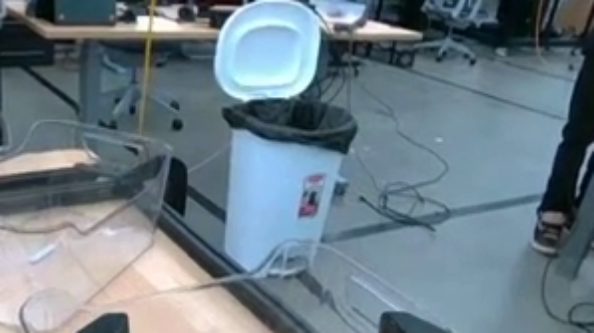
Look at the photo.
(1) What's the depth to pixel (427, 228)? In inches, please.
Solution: 119.2 in
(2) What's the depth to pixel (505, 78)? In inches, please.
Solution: 236.7 in
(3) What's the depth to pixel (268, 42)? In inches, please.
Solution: 93.1 in
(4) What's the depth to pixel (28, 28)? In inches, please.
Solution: 87.8 in
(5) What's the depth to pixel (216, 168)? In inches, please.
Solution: 125.6 in
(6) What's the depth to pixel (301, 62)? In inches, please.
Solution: 97.3 in
